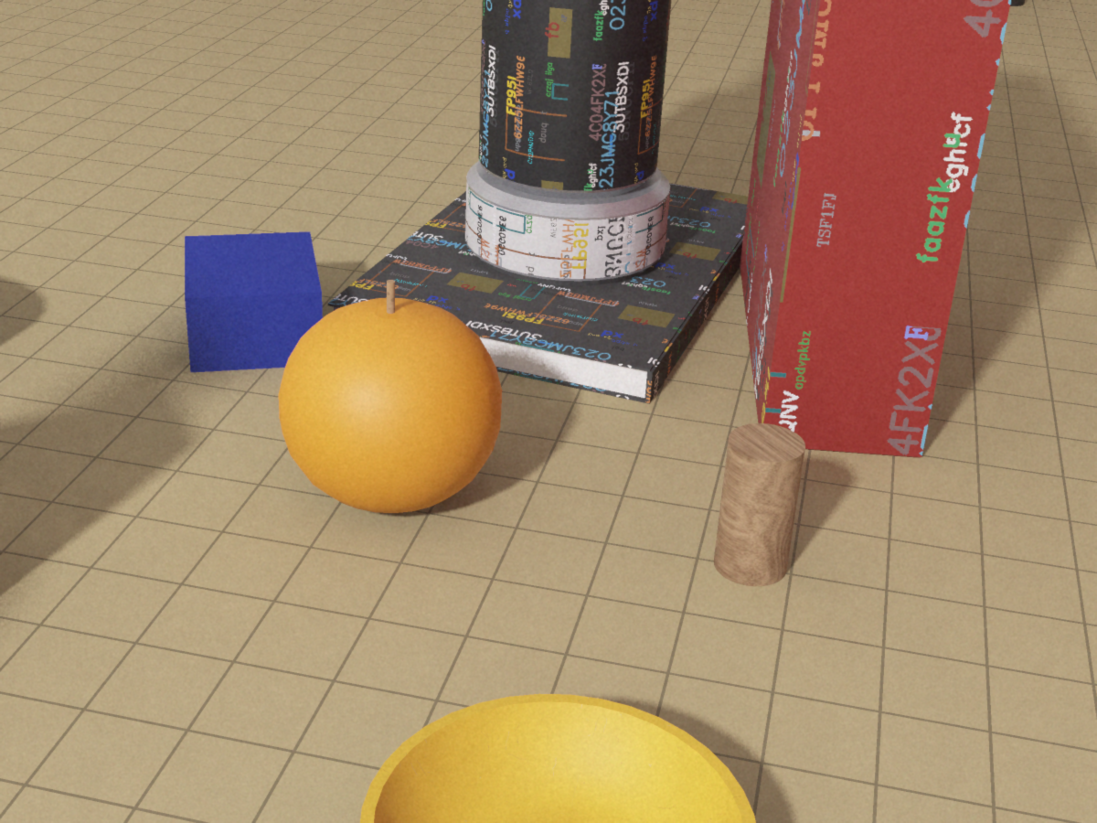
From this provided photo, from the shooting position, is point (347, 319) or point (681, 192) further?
point (681, 192)

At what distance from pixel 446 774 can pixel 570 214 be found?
0.933ft

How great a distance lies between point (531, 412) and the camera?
0.535 m

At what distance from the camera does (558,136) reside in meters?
0.572

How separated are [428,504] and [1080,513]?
0.216 metres

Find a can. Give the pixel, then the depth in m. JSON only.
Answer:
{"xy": [566, 231], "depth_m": 0.584}

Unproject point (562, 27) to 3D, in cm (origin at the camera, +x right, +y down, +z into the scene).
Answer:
(0.5, -14.3, 55.2)

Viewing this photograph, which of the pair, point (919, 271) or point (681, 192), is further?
point (681, 192)

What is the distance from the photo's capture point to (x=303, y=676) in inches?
15.77

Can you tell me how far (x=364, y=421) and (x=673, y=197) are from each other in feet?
0.987

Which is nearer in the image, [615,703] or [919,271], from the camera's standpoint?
[615,703]

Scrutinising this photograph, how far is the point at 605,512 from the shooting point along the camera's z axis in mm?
479

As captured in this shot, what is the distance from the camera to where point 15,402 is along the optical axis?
524 mm

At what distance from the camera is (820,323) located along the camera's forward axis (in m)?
0.496

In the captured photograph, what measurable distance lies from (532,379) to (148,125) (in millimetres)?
343

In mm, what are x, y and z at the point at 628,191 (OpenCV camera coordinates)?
(32, -89, 598)

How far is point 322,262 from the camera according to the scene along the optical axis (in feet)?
2.111

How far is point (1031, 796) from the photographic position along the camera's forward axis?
0.373 meters
